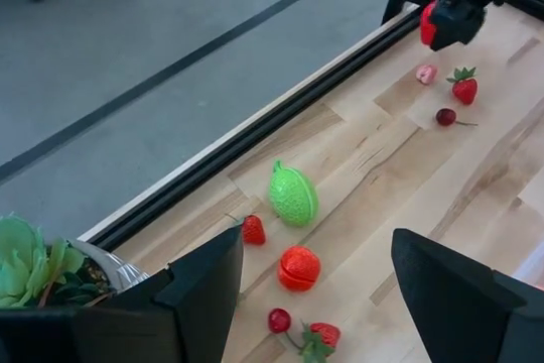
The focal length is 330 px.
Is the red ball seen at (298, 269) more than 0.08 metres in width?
No
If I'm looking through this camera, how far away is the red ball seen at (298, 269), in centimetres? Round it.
32
